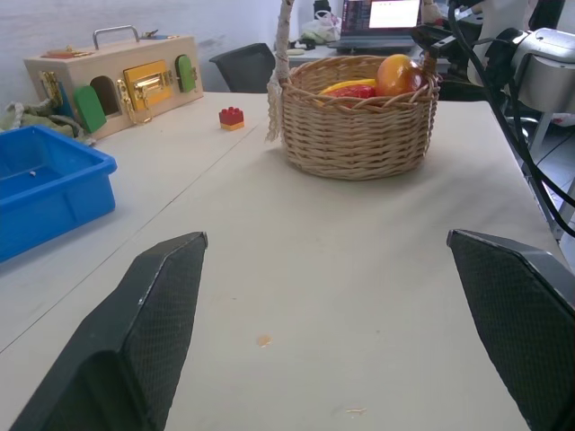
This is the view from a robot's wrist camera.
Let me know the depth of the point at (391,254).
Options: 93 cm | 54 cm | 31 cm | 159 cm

31 cm

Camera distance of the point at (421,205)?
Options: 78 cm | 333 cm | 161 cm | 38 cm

38 cm

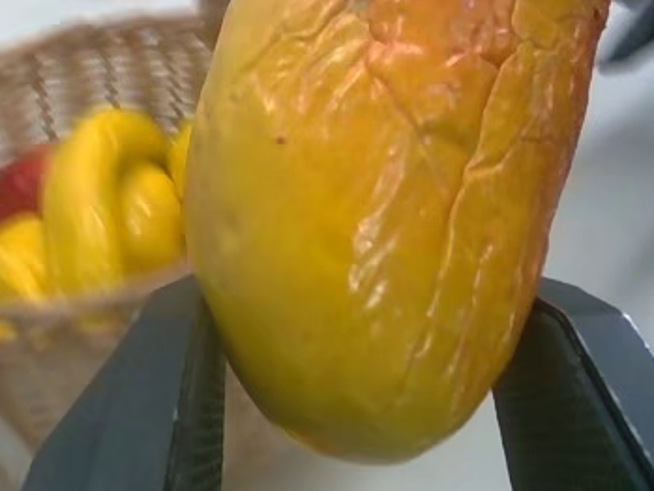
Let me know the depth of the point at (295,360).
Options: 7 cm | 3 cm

7 cm

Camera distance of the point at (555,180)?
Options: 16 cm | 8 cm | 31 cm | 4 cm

8 cm

